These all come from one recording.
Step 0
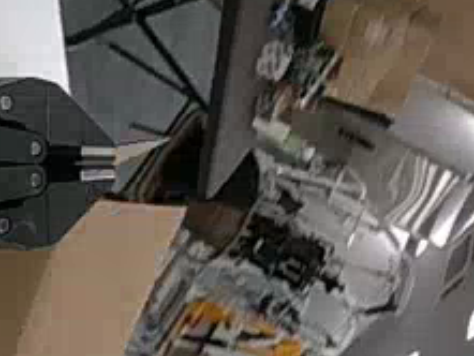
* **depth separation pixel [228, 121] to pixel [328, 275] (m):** 1.84
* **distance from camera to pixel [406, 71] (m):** 1.38
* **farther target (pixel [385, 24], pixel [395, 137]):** pixel [395, 137]
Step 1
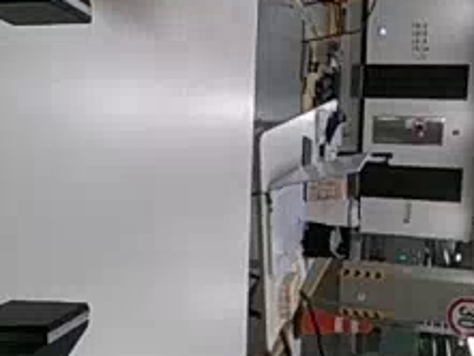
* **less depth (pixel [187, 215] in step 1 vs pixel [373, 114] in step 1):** pixel [187, 215] in step 1
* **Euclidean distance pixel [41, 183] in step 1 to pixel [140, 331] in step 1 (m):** 0.19
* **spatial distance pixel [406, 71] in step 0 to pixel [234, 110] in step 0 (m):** 0.63
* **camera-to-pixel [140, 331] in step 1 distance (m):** 0.46
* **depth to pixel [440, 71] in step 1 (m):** 9.42
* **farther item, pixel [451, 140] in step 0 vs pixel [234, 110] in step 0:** pixel [451, 140] in step 0
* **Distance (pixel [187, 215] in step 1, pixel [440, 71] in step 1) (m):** 10.20
